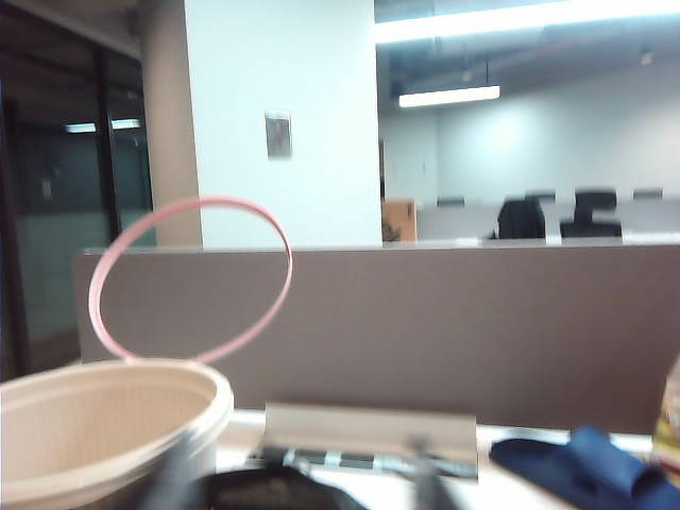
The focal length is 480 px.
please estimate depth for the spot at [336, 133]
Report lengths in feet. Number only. 8
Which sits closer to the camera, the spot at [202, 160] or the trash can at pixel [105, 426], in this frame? trash can at pixel [105, 426]
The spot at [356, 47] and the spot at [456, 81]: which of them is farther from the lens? spot at [456, 81]
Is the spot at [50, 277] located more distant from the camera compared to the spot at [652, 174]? No
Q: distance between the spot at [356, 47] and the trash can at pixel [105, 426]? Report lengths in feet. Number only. 8
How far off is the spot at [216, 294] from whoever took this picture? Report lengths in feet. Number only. 3
